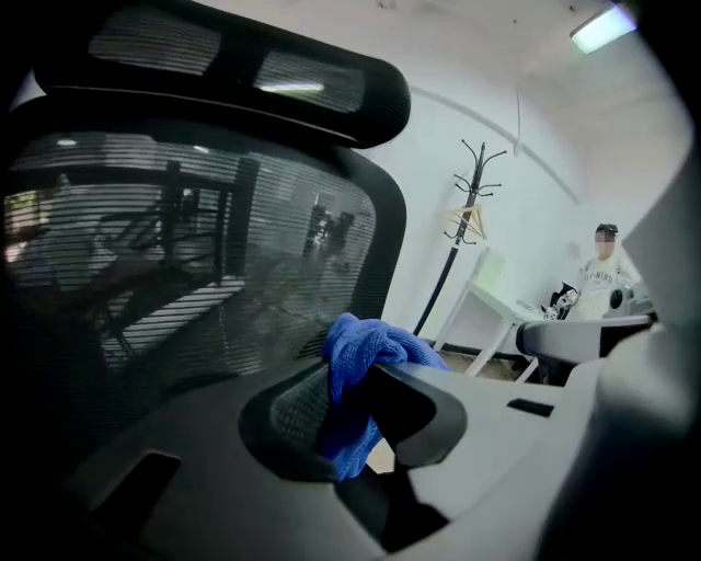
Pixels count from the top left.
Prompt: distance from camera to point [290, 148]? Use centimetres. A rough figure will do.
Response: About 13 cm.

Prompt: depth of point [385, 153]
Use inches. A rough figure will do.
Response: Close to 42 in.

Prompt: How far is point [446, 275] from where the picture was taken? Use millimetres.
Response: It's roughly 1065 mm from the lens.

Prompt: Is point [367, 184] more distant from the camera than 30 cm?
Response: No

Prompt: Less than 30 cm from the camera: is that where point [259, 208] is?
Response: Yes

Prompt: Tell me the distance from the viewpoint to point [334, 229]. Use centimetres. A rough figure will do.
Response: 19 cm, roughly.

